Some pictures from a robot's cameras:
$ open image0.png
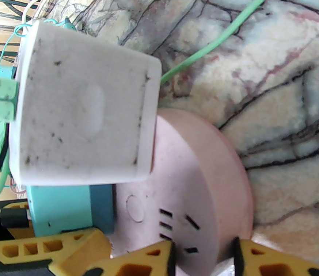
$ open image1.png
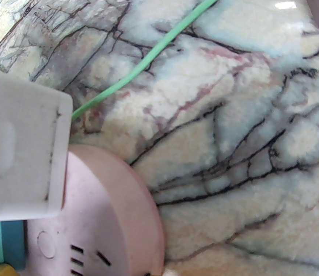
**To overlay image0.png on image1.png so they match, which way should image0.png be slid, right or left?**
left

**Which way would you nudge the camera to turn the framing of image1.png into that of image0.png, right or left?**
left

